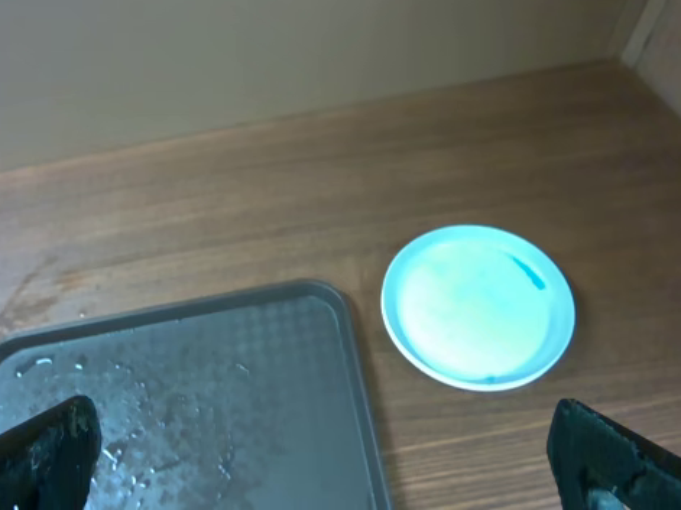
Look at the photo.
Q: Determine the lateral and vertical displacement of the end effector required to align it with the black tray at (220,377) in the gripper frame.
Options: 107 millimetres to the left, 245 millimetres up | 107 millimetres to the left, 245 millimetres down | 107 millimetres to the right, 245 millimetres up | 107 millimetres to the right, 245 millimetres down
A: 107 millimetres to the left, 245 millimetres down
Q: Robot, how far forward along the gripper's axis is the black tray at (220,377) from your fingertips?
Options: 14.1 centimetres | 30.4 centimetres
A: 30.4 centimetres
